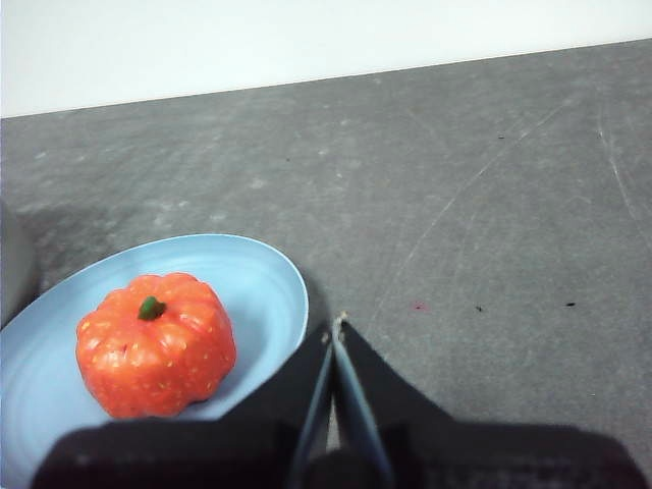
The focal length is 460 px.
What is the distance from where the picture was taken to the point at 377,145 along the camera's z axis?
1.646 feet

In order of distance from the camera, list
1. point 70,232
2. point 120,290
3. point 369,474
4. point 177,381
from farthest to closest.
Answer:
1. point 70,232
2. point 120,290
3. point 177,381
4. point 369,474

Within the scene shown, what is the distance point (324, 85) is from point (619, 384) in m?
0.60

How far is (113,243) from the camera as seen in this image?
1.362 ft

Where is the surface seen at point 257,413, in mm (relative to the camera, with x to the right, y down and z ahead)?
(-13, 29, 80)

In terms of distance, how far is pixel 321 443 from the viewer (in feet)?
0.35

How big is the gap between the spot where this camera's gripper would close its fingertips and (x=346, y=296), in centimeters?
17.9

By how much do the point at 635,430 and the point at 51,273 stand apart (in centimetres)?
42.2

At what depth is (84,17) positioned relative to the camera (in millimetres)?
723

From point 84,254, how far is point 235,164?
0.18m

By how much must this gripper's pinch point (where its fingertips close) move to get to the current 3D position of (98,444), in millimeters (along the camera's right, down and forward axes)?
(-27, -3, -81)

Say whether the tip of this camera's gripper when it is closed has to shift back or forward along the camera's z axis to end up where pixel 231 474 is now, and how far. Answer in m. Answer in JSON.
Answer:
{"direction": "back", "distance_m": 0.081}

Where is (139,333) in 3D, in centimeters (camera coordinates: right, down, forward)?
(-9.7, 4.5, 22.8)

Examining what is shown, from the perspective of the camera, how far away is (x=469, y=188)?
1.309ft

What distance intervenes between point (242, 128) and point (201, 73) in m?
0.22

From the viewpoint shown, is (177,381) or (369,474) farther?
(177,381)

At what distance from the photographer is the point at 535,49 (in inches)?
26.86

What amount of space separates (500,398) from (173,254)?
0.25 meters

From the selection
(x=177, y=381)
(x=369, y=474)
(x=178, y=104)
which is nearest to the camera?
(x=369, y=474)

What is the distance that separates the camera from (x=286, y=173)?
478 mm

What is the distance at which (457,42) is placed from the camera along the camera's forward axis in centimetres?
68.8

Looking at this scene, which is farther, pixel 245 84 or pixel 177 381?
pixel 245 84

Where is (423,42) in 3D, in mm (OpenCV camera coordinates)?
(134, -302, 693)

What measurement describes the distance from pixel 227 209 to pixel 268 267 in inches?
5.10

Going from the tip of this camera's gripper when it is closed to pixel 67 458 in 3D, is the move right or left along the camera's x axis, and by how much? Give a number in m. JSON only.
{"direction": "left", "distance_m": 0.030}

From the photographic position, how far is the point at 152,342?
0.22 meters

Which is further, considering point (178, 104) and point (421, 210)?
point (178, 104)
